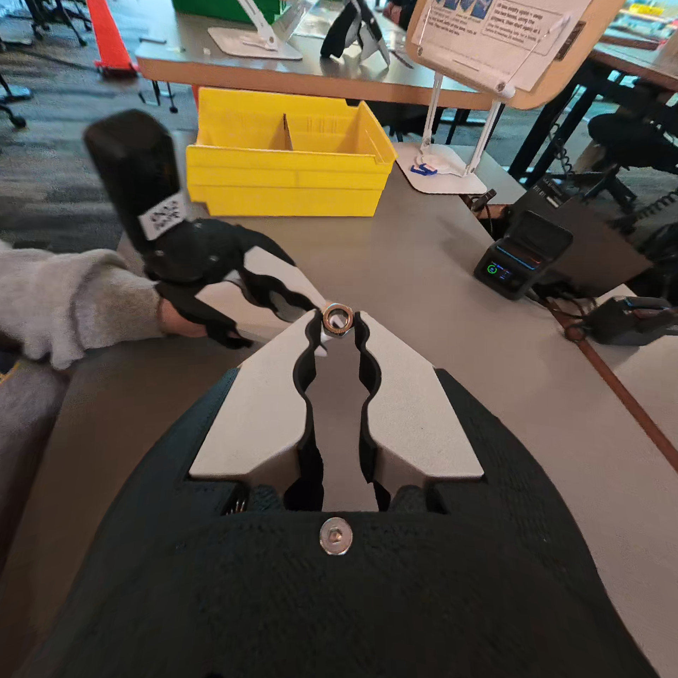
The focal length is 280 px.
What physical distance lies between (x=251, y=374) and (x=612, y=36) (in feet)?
9.038

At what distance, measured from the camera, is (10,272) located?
0.249 metres

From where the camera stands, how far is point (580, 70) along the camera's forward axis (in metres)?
1.480

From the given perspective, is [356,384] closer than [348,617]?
No

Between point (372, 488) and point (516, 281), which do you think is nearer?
point (372, 488)

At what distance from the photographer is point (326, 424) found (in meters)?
0.276

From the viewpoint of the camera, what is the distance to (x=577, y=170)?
204.7cm

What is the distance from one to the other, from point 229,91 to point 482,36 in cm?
42.2

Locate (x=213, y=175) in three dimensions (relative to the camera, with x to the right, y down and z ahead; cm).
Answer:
(-16.9, -22.0, 38.2)

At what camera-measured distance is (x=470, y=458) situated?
67 millimetres

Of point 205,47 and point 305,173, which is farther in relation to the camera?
point 205,47

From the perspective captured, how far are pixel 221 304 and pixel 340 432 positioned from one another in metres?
0.159

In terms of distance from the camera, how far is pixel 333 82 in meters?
0.575

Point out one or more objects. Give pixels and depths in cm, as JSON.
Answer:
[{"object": "silver hex nut", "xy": [338, 319], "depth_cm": 15.5}, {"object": "table", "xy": [422, 293], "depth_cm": 39.8}, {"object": "white document stand", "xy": [477, 73], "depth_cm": 46.7}, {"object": "lit screen", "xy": [500, 272], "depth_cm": 39.8}, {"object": "yellow divided bin", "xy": [286, 154], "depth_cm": 37.3}]

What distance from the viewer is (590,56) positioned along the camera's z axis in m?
1.398

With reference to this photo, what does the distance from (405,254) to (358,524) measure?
437mm

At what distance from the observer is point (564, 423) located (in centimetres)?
30.8

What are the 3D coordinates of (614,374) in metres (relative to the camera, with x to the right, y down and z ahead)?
(0.344, 0.044, 0.355)
